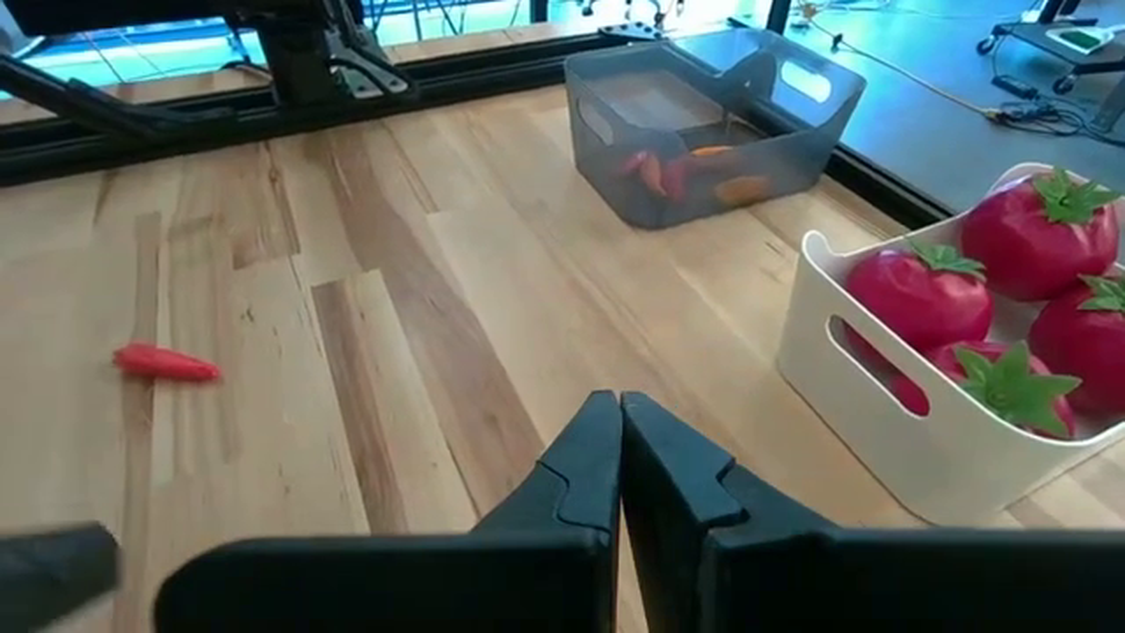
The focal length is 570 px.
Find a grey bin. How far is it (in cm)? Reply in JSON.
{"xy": [732, 88], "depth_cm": 54.5}
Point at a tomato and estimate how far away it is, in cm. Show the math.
Position in the image: (1041, 227)
Edges: (1020, 181), (1072, 285)
Apparent size = √((1072 − 1020)² + (285 − 181)²) = 116 px
Actual size ≈ 6.0 cm
Depth = focal length × actual size / apparent size = 570 × 6.0 / 116 = 29.5 cm
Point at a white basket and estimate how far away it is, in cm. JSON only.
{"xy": [955, 459], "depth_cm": 22.6}
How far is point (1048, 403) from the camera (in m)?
0.22
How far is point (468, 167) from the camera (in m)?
0.47
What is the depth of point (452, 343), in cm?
33.1
